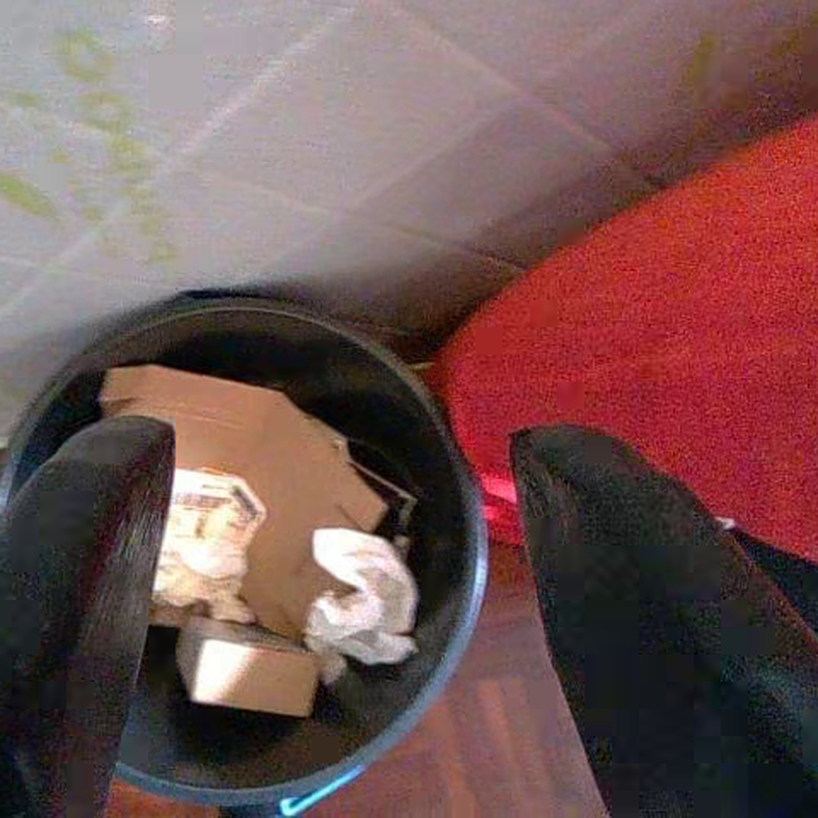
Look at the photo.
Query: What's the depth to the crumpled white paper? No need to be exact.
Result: about 0.45 metres
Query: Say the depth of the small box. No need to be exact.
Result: about 0.46 metres
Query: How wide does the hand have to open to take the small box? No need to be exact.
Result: about 0.06 metres
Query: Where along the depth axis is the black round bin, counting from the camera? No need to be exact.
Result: about 0.43 metres
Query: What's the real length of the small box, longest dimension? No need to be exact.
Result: about 0.10 metres
